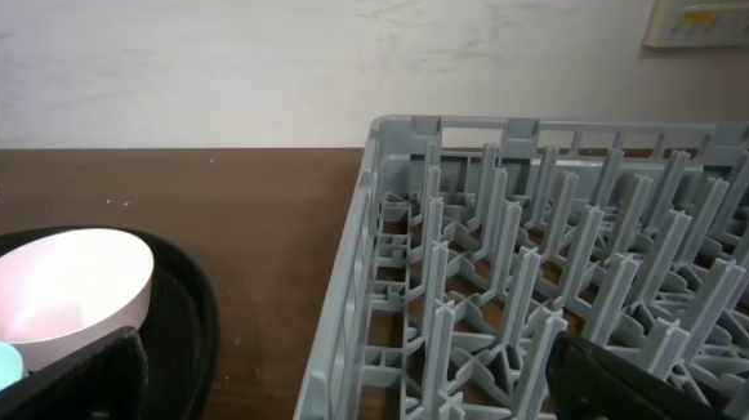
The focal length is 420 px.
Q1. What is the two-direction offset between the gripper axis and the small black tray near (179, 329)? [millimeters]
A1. left: 126 mm, down: 156 mm

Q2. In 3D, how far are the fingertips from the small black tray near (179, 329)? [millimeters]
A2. roughly 268 mm

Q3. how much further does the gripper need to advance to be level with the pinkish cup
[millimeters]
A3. roughly 207 mm

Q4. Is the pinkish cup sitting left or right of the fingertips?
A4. left

